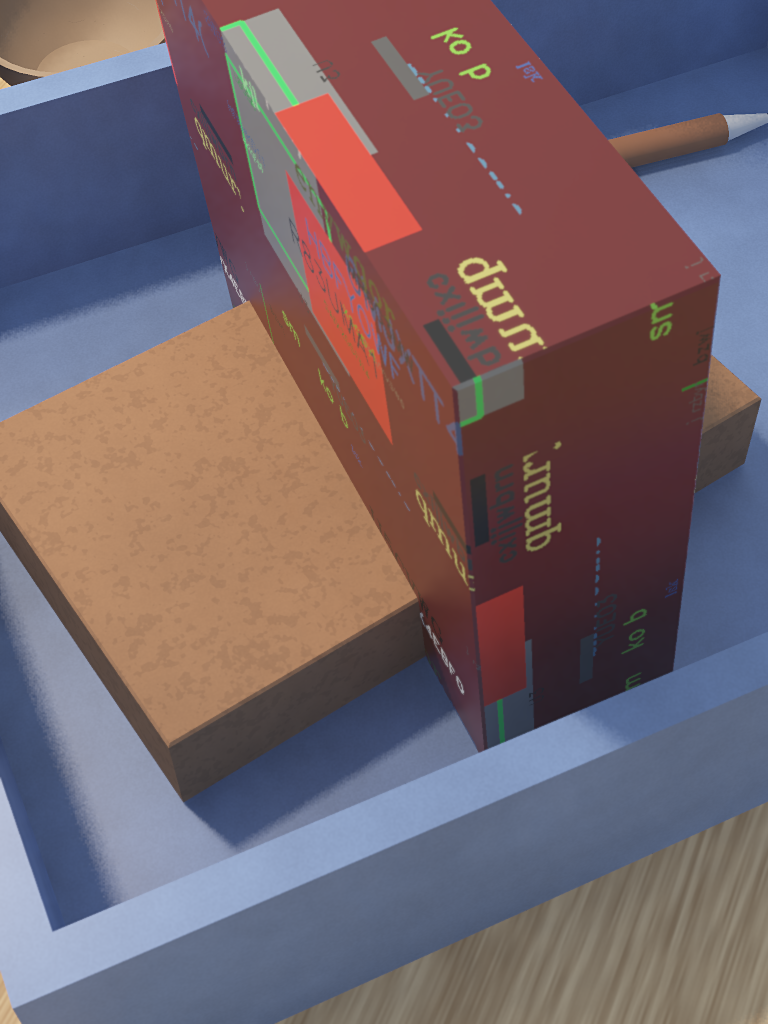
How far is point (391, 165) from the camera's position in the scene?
342 millimetres

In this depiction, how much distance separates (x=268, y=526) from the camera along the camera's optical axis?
0.452 m

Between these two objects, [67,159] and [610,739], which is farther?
[67,159]

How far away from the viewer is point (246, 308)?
50.5cm

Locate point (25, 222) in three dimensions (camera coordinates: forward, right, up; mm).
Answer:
(543, -125, 101)

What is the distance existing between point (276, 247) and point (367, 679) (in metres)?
0.126

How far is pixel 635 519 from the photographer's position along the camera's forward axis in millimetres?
372

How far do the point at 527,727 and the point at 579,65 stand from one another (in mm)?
288

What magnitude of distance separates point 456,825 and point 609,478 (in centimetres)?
8.7

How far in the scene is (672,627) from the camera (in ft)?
1.392

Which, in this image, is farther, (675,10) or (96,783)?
(675,10)

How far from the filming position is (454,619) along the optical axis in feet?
1.304

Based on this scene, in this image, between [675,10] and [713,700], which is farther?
[675,10]

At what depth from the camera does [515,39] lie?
363mm

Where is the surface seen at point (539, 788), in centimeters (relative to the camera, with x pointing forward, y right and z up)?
(36.0, 3.6, -6.4)

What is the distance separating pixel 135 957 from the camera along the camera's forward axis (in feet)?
1.099

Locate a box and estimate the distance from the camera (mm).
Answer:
(466, 327), 313 mm

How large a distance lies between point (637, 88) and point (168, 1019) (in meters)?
0.414
